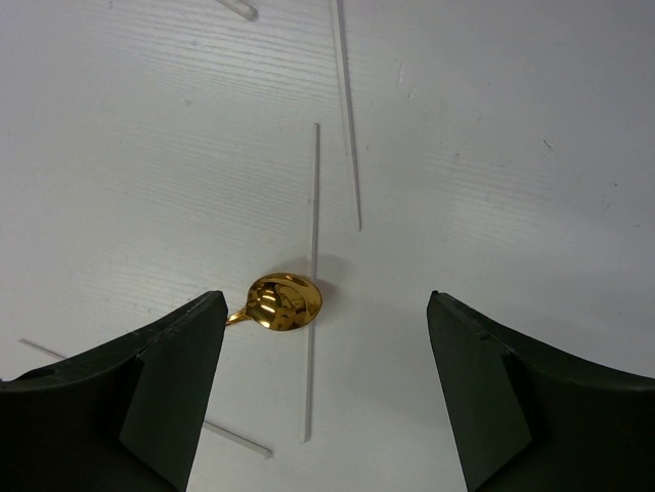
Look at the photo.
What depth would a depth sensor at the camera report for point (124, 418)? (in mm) 77
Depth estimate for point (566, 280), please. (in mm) 254
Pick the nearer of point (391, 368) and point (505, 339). point (505, 339)
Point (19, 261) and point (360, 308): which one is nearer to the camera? point (360, 308)
